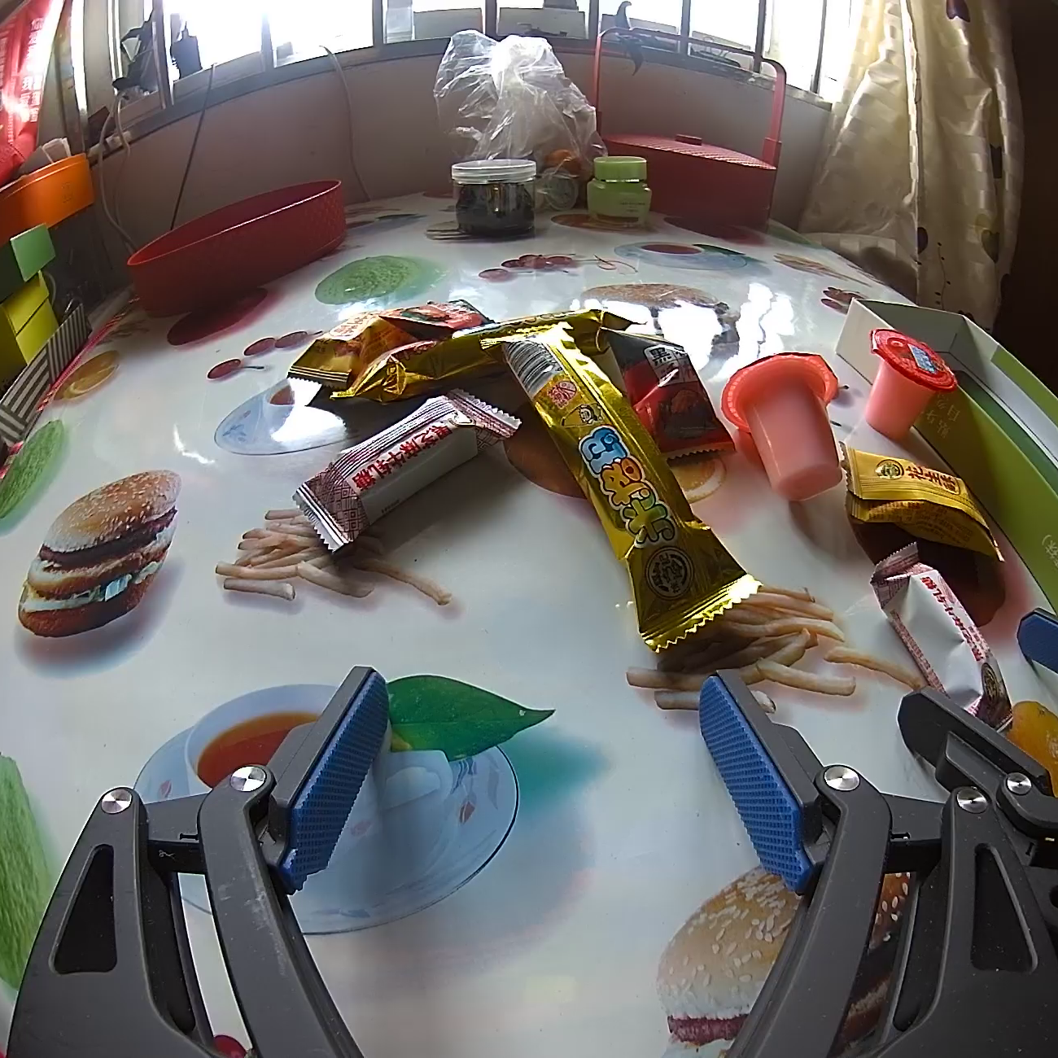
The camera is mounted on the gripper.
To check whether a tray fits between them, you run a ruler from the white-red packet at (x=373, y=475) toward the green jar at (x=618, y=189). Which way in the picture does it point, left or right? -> Right.
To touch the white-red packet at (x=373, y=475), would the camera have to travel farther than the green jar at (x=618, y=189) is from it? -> No.
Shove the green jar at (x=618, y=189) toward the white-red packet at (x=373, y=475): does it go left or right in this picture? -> Left.
